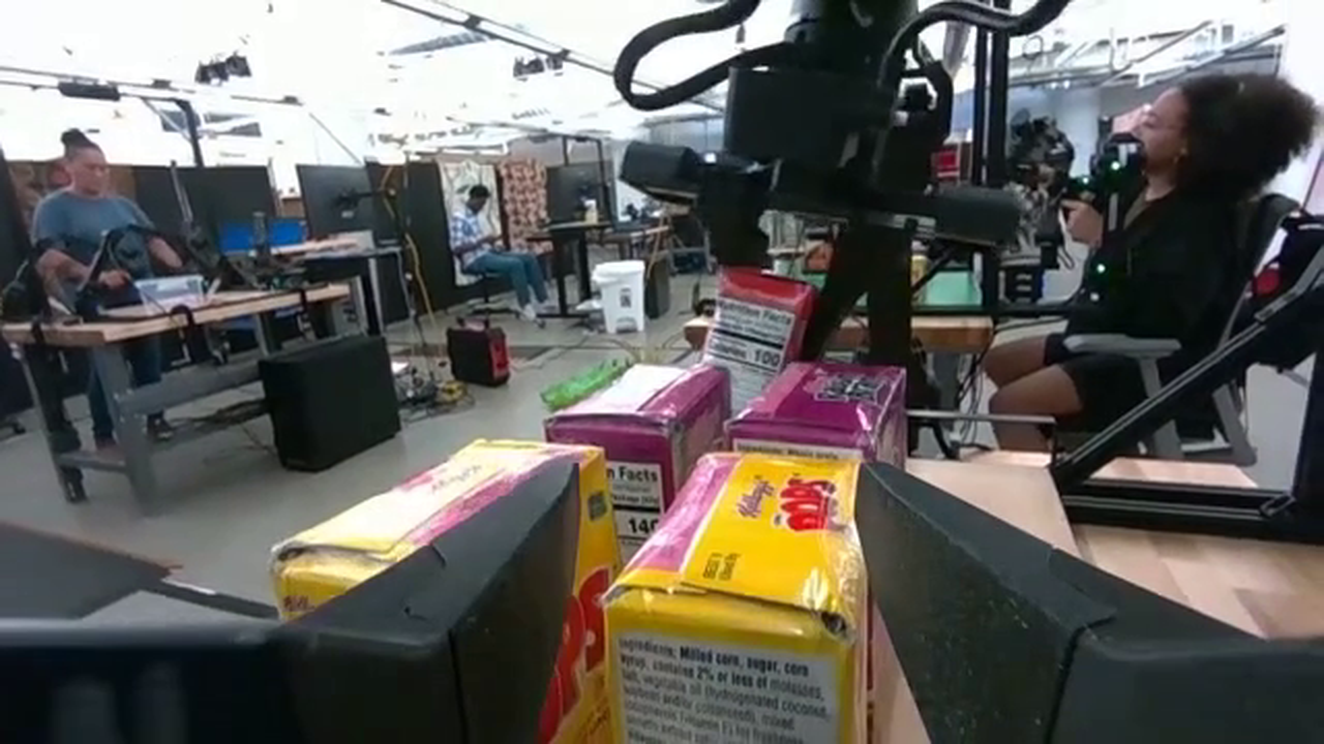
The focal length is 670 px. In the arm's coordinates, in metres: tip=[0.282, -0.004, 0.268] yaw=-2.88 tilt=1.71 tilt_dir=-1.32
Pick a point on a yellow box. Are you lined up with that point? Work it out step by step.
Yellow box: at (737, 643)
Going straight down, the gripper lands at: (732, 586)
Offset right in the picture ≈ 0.000 m
Offset up in the picture ≈ -0.005 m
Picture right, in the arm's axes = (cos(yaw), sin(yaw)) = (cos(-2.88), sin(-2.88)) = (-0.966, -0.259)
Picture up, in the arm's axes = (-sin(yaw), cos(yaw)) = (0.259, -0.966)
Move = offset right · picture right + offset up · picture up = 0.000 · (-0.966, -0.259) + (-0.005) · (0.259, -0.966) = (-0.001, 0.005) m
Goal = tip + move = (0.282, -0.004) + (-0.001, 0.005) = (0.281, 0.001) m
Length of the move = √((-0.001)² + 0.005²) = 0.005 m
Lined up (within 0.02 m)? 0.005 < 0.02, so yes
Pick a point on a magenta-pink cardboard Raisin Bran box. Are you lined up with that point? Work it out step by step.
Magenta-pink cardboard Raisin Bran box: at (654, 420)
Going straight down, the gripper lands at: (732, 586)
Offset right in the picture ≈ -0.015 m
Offset up in the picture ≈ 0.120 m
Picture right, in the arm's axes = (cos(yaw), sin(yaw)) = (cos(-2.88), sin(-2.88)) = (-0.966, -0.259)
Picture up, in the arm's axes = (-sin(yaw), cos(yaw)) = (0.259, -0.966)
Move = offset right · picture right + offset up · picture up = -0.015 · (-0.966, -0.259) + 0.120 · (0.259, -0.966) = (0.046, -0.112) m
Goal = tip + move = (0.282, -0.004) + (0.046, -0.112) = (0.328, -0.116) m
Length of the move = √(0.046² + (-0.112)²) = 0.121 m
Lined up (within 0.02 m)? 0.121 ≥ 0.02, so no
